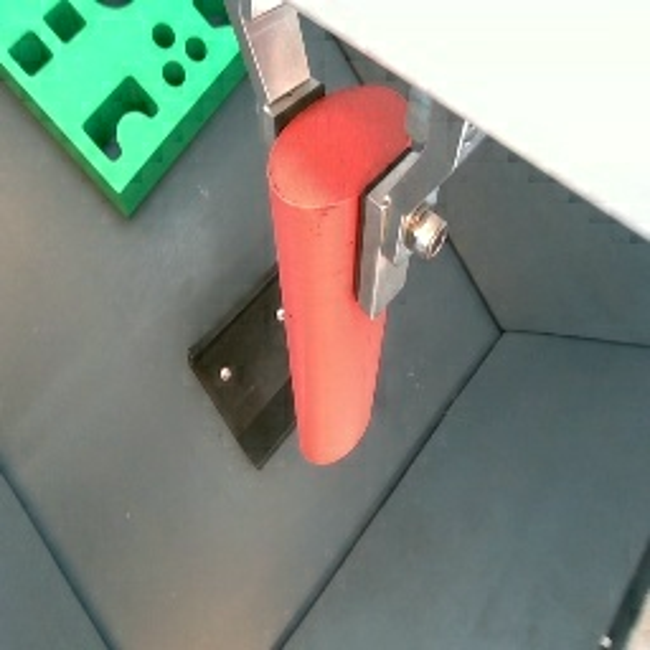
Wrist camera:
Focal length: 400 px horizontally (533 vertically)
Prompt: When you look at this photo, can you tell me which of the two, the surface at 316,173 or the surface at 234,630, is positioned farther away from the camera that took it?
Response: Probably the surface at 234,630.

Prompt: Work out how far the surface at 184,534 is from the camera's viewpoint.
Response: 38.4 centimeters, roughly.

Prompt: Measured from the camera, is the surface at 87,336 farther than the surface at 351,128? Answer yes or no.
Response: Yes

Prompt: What is the distance between the camera and the surface at 290,95?
Response: It's 13.3 centimeters away.

